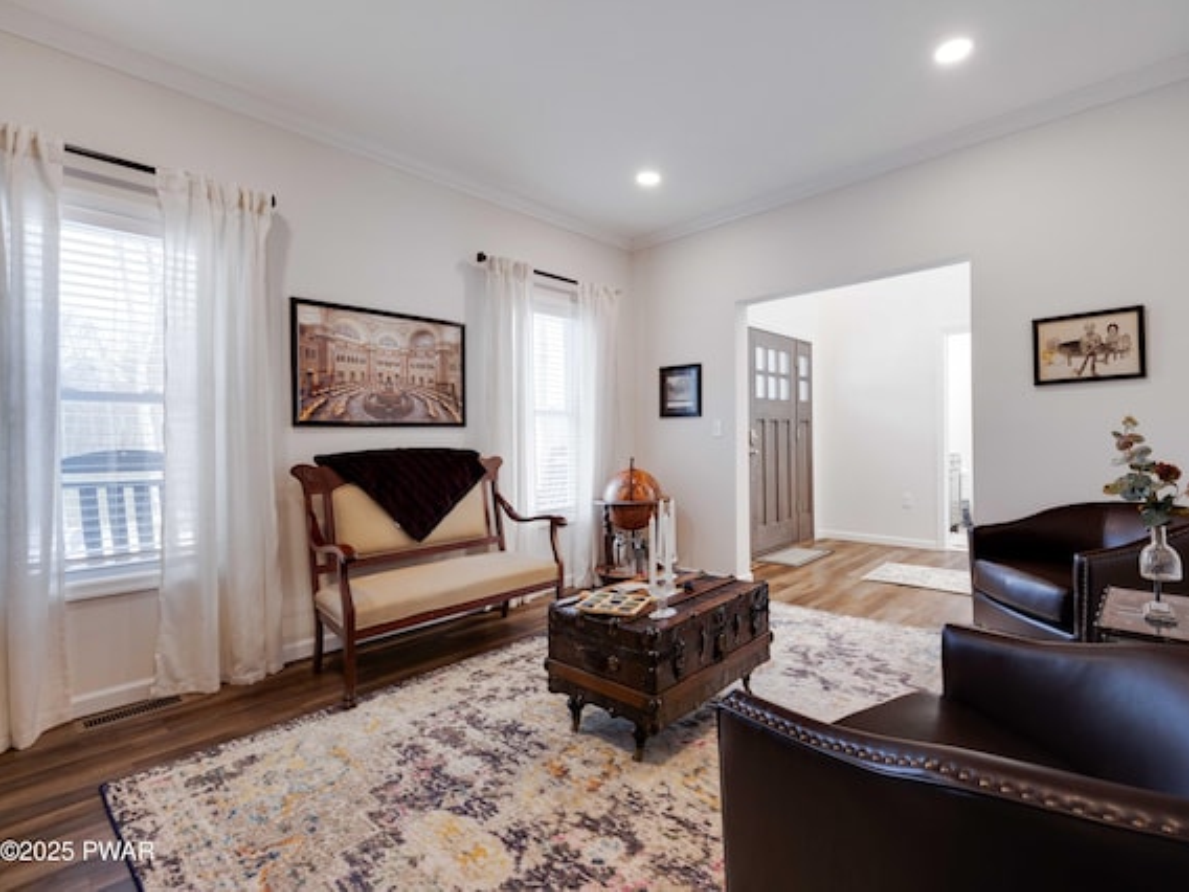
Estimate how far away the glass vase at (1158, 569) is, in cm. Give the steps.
Opposite edges: (1160, 524), (1160, 626)
Actual size: about 31.1 cm
Size in pixels = 626 - 524 = 102 px
Focal length: about 570 px
Depth = focal length * actual size / size in pixels = 570 * 31.1 / 102 = 173.8 cm
